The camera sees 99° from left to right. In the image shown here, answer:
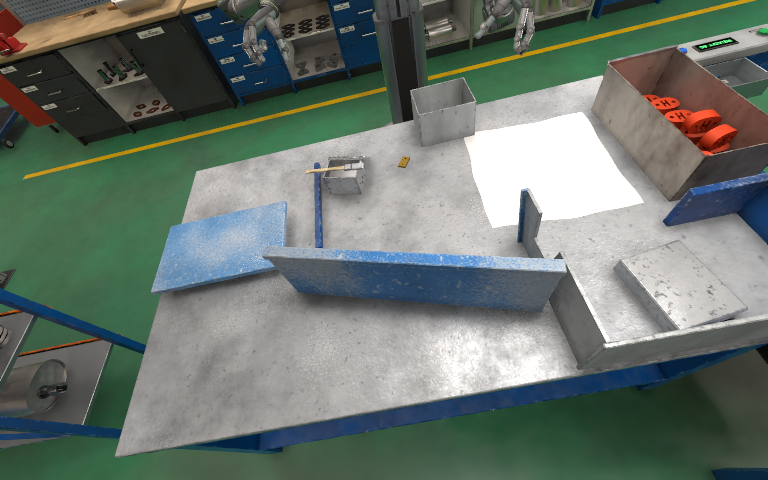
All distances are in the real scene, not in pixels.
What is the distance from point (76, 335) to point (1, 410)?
666mm

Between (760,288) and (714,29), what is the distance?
3.01 meters

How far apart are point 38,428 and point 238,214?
3.707 ft

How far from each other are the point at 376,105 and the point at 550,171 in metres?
2.03

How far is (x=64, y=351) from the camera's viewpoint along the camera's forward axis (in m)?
1.65

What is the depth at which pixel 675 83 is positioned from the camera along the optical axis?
106.9 cm

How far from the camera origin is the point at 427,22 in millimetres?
2973

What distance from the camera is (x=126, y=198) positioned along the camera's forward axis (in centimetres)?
267.0

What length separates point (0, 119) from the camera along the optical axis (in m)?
3.56

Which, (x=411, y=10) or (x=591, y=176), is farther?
(x=411, y=10)

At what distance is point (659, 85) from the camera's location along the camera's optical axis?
113.0 centimetres

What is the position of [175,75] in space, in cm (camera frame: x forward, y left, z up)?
(281.8, 177.9, 140.4)

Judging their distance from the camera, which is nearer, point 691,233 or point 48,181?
point 691,233

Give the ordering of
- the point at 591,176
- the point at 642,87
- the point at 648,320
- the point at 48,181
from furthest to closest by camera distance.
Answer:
the point at 48,181 → the point at 642,87 → the point at 591,176 → the point at 648,320

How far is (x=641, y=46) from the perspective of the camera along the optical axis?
2.60 m

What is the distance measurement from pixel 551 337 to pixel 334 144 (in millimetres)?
1028

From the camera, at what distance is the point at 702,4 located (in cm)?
276.6

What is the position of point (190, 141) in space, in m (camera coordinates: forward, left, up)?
(2.973, 1.741, 0.886)

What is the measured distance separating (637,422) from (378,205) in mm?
1321

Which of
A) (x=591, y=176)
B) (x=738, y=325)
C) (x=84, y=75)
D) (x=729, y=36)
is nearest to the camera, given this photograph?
(x=738, y=325)

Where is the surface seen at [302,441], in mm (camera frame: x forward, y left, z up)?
(1265, 312, -772)

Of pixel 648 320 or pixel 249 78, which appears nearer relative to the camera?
pixel 648 320

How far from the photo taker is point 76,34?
252.6 cm
